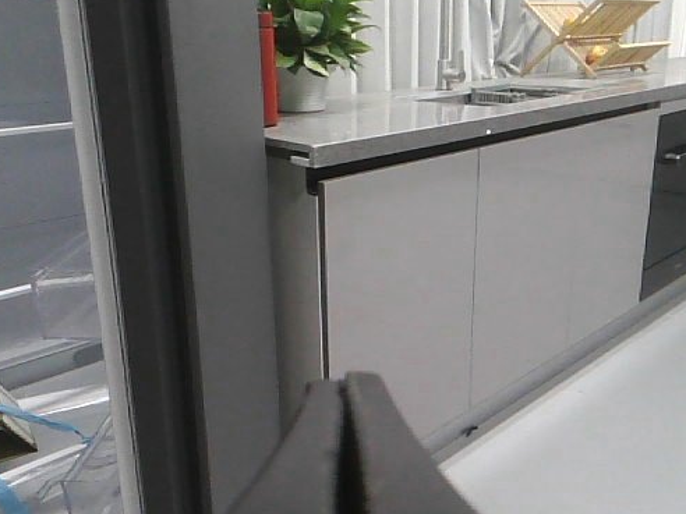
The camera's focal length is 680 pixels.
### Work out whether the spot at pixel (548, 329) or the spot at pixel (342, 153) is the more distant one.
The spot at pixel (548, 329)

### nearer the camera? the spot at pixel (533, 406) or the spot at pixel (321, 426)
The spot at pixel (321, 426)

### Report the depth value at the spot at pixel (575, 279). Answer in meters. Round it.
Roughly 2.0 metres

### What is the depth value of the spot at pixel (465, 259) in meters? Round it.
Roughly 1.6 metres

### What's the z-distance of the spot at pixel (332, 355) from the camera in meters? Round it.
Roughly 1.3 metres

### How distant is the spot at pixel (533, 406) from the spot at pixel (342, 153) in meters? Round it.
Roughly 1.0 metres

